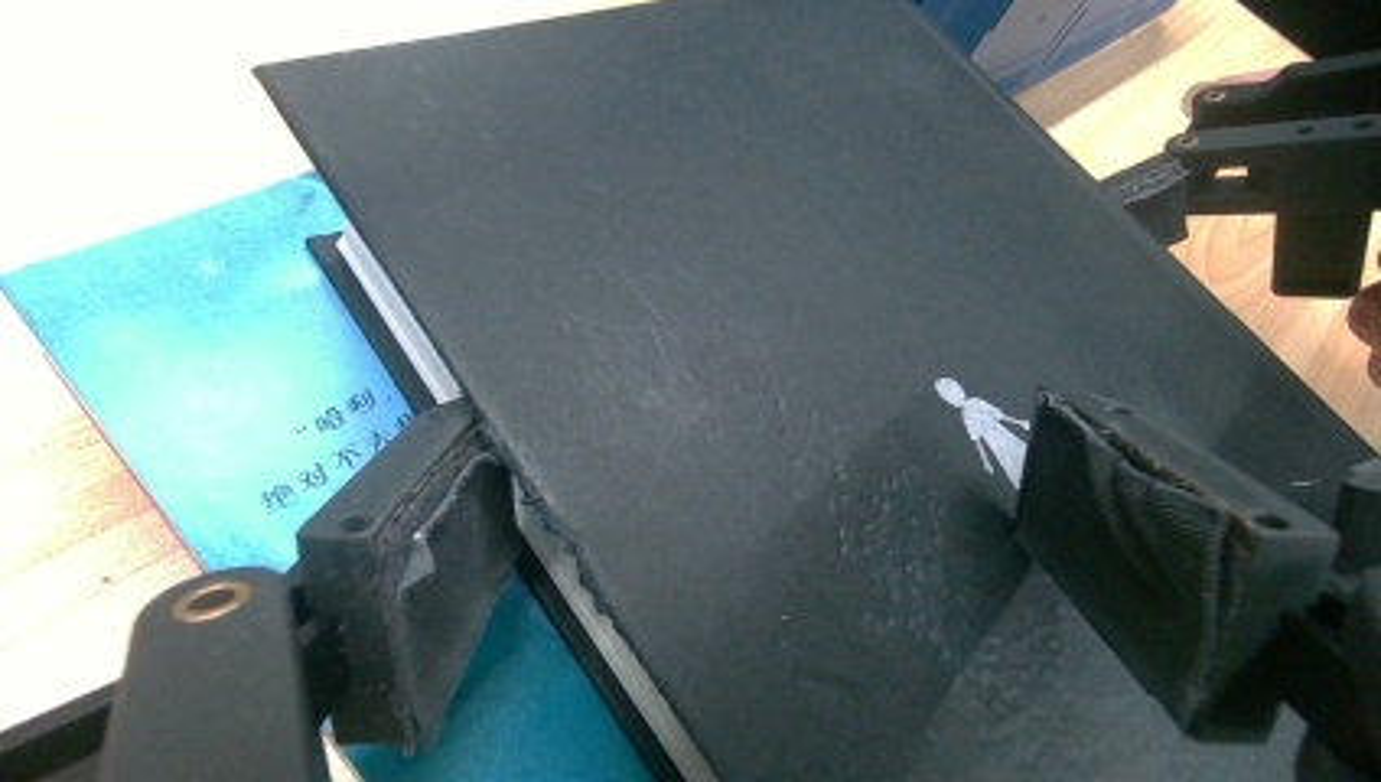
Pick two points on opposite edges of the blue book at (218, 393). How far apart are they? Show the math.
True size: about 4.0 cm
Edge pixels: (106, 433), (367, 342)
Apparent size = sqrt((367 - 106)^2 + (433 - 342)^2) = 276 px
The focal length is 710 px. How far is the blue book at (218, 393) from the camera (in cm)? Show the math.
Depth = focal length * true size / apparent size = 710 * 4.0 / 276 = 10.3 cm
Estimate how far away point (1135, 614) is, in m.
0.070
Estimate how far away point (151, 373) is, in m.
0.110
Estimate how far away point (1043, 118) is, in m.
0.300
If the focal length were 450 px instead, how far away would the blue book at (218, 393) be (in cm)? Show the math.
Depth = focal length * true size / apparent size = 450 * 4.0 / 276 = 6.5 cm
